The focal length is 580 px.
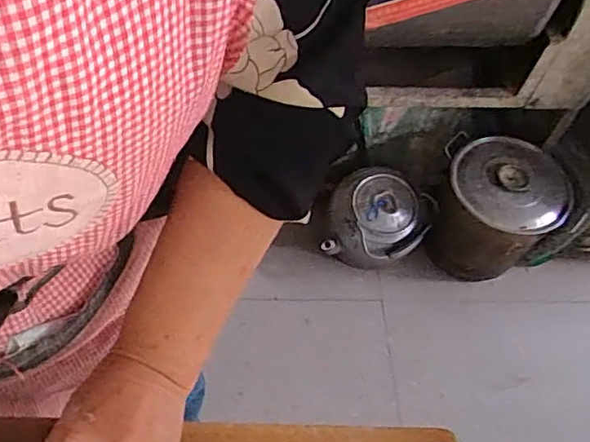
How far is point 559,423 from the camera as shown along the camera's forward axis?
144.9 cm

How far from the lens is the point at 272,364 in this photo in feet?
4.400

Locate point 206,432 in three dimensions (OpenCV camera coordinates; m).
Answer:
(-0.065, 0.153, 0.407)

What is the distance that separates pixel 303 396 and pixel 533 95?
0.818 meters

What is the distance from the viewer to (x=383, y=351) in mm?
1363

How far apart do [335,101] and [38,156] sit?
18.6 cm

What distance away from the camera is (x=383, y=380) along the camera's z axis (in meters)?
1.324

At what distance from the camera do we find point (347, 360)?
4.469 ft

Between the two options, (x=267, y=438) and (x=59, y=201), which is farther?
(x=267, y=438)

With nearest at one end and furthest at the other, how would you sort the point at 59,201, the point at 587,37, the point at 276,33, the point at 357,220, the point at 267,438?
the point at 59,201
the point at 276,33
the point at 267,438
the point at 587,37
the point at 357,220

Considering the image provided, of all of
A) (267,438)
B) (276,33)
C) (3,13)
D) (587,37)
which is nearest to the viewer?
(3,13)

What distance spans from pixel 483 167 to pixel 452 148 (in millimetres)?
90

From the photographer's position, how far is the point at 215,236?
346 millimetres

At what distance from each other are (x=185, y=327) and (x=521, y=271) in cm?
141.8

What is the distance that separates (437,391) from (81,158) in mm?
1221

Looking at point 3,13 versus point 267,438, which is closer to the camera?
point 3,13

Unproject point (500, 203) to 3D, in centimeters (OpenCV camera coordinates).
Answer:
(44.8, -3.5, 133.4)

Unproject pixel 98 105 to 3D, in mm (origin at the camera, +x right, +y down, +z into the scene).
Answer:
(-66, -38, 189)

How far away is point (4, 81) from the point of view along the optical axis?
6.18 inches

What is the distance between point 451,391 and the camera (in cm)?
130.0

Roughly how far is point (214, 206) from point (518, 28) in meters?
1.154

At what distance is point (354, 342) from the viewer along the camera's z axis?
138.2cm

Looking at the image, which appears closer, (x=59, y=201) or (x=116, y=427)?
(x=59, y=201)
